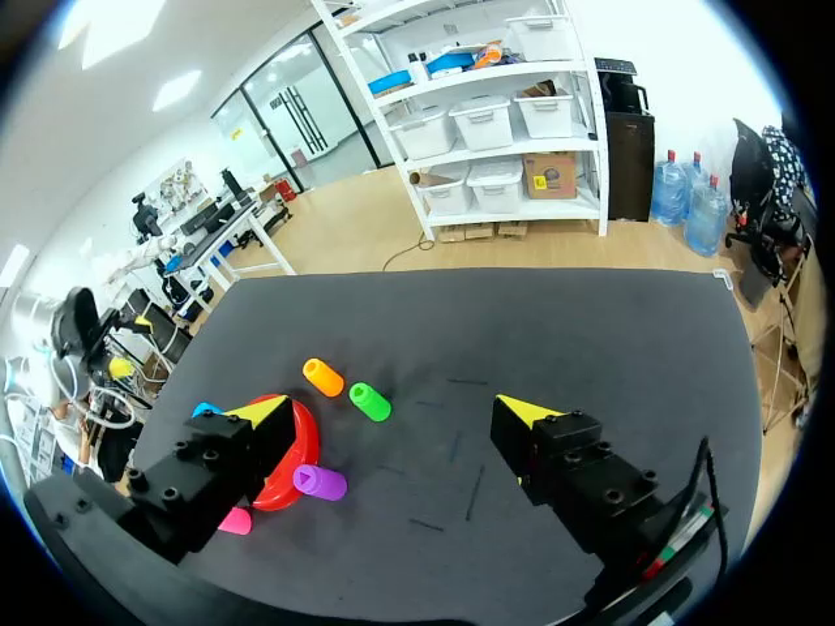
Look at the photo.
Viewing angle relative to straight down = 45°
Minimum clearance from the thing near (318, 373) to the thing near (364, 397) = 6.0 cm
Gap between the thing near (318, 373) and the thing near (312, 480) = 10.6 cm
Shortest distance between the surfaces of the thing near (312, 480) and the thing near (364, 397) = 7.3 cm
